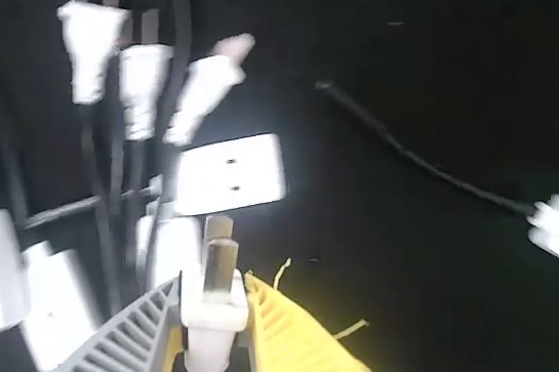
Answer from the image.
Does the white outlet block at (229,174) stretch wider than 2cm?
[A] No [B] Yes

B

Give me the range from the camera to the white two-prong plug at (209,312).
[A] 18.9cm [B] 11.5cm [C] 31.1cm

B

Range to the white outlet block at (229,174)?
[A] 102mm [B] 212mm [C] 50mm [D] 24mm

B

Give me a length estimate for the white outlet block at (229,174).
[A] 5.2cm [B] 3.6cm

A

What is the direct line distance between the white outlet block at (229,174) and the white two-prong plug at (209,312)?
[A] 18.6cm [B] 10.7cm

B

